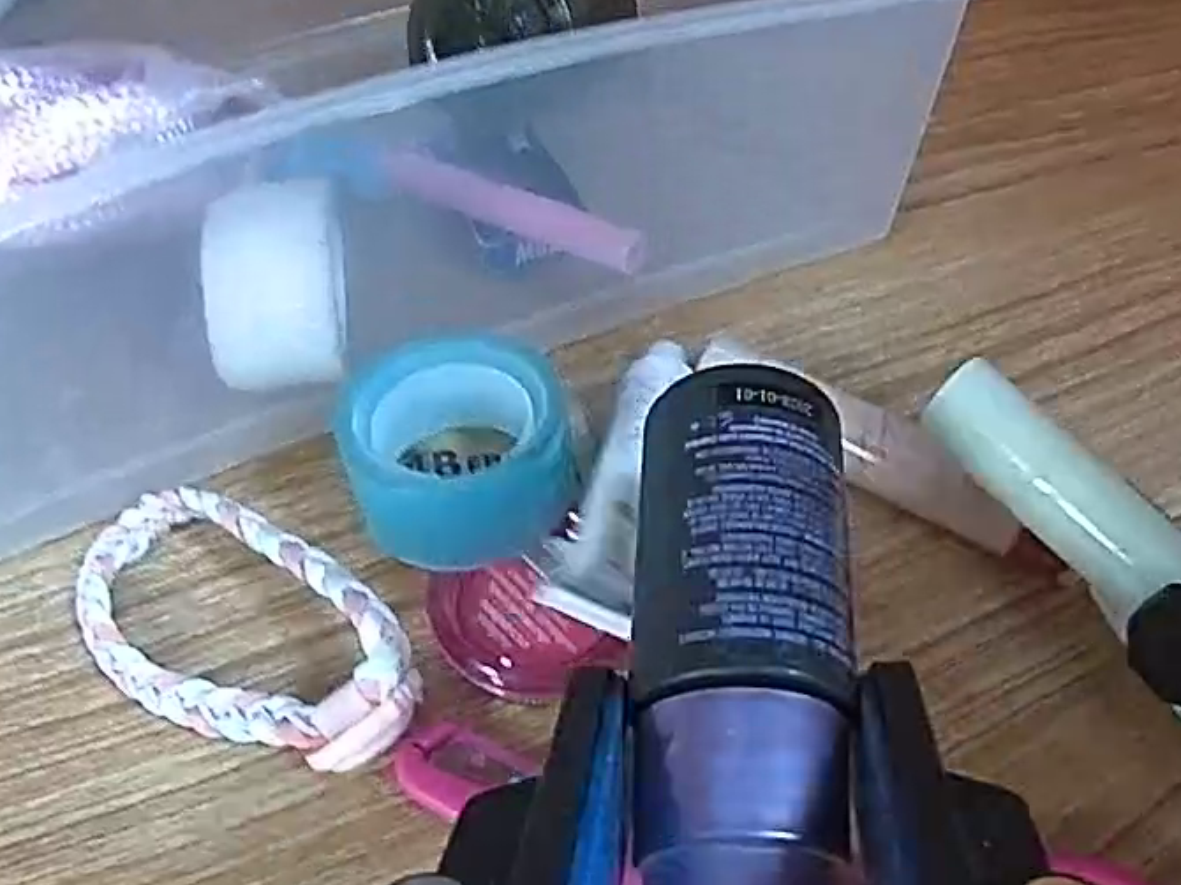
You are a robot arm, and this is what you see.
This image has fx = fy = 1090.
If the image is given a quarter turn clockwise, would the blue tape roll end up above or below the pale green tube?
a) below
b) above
b
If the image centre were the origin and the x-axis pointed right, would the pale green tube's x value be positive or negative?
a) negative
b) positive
b
